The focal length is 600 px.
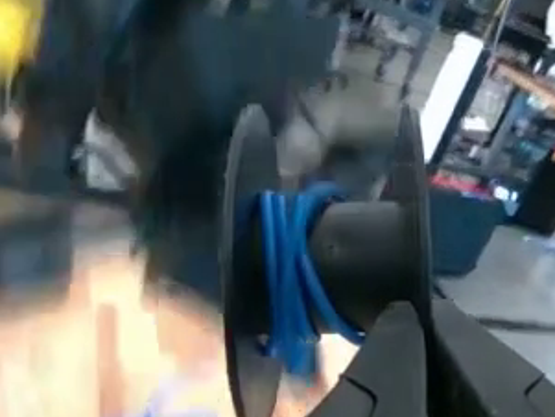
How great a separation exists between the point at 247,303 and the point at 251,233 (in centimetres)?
1.4

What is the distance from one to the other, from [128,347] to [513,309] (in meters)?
2.343

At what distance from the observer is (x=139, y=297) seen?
513mm

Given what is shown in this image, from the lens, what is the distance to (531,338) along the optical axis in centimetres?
229.3

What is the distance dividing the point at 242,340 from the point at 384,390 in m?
0.054

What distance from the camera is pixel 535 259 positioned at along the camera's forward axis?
3044 millimetres

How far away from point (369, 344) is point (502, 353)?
1.8cm

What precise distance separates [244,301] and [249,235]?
0.013 metres

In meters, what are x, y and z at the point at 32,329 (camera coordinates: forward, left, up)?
(0.448, 0.172, -0.087)

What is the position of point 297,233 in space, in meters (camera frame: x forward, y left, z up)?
(0.119, -0.004, -0.005)

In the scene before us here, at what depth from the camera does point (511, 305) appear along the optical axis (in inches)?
97.83

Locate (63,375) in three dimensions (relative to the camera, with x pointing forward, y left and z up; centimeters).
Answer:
(41.8, 14.1, -11.2)

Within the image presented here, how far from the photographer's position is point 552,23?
3.563 m

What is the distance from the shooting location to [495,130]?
3.522m

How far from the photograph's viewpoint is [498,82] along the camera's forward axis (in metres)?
3.482

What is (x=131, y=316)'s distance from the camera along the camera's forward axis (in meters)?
0.489

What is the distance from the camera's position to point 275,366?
129 millimetres
